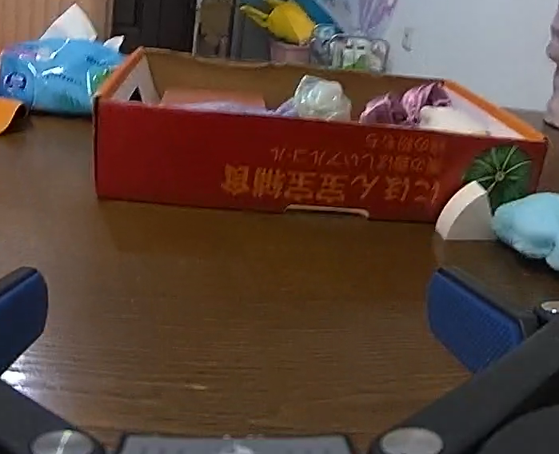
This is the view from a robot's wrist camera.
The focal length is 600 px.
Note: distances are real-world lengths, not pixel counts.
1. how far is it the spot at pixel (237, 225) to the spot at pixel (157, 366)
15.4 centimeters
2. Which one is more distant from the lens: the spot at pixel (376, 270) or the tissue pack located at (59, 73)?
the tissue pack located at (59, 73)
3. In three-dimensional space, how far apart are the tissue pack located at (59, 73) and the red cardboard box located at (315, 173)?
29.2 centimeters
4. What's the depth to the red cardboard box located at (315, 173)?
39.4 centimeters
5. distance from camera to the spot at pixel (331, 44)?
214.9 centimeters
